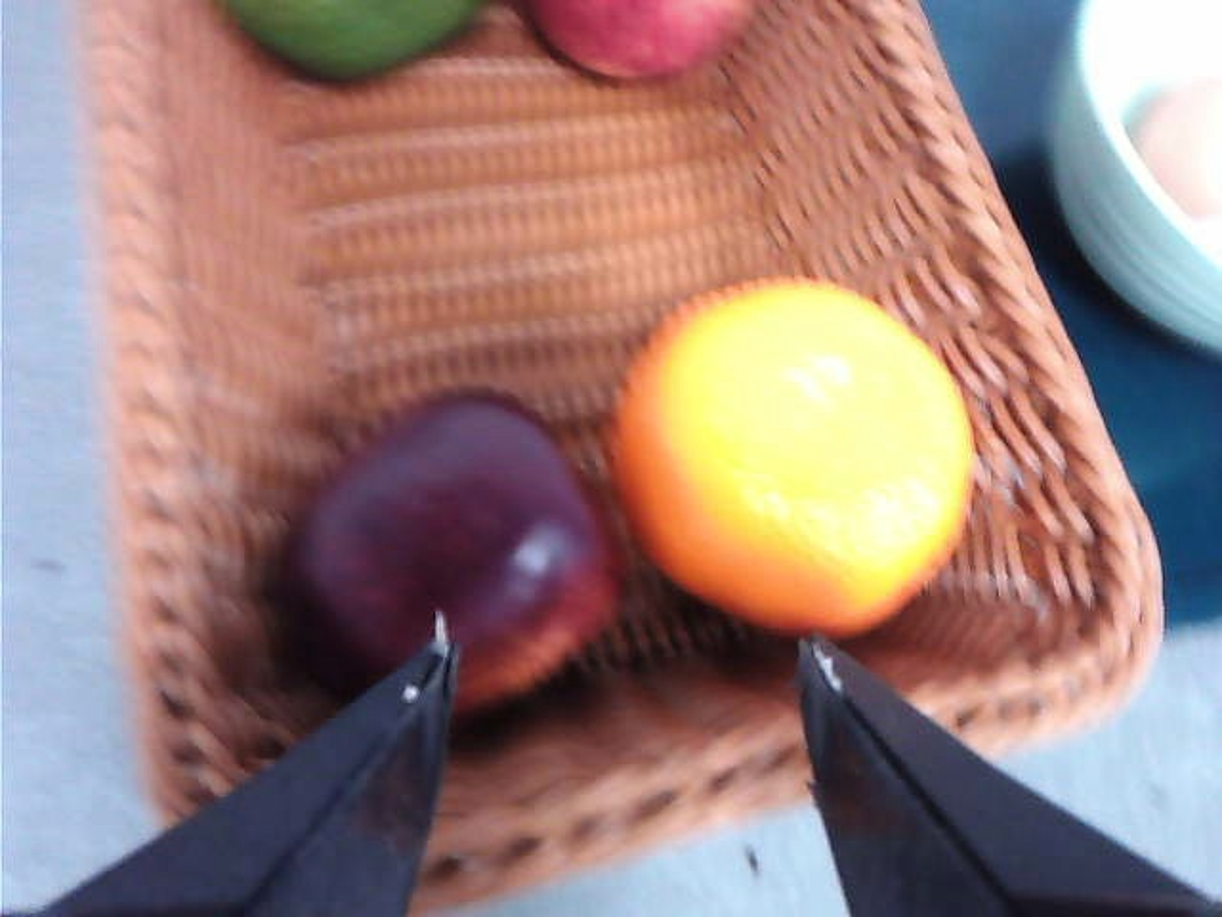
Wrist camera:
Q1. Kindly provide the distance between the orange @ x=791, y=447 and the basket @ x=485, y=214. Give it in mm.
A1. 127

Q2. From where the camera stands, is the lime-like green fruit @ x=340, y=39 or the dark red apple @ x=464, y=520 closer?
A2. dark red apple

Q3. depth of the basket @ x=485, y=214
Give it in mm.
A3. 248

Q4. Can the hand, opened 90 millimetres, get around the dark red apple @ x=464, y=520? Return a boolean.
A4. True

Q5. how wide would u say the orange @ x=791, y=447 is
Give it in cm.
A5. 7.7

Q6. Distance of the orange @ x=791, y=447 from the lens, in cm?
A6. 17.0

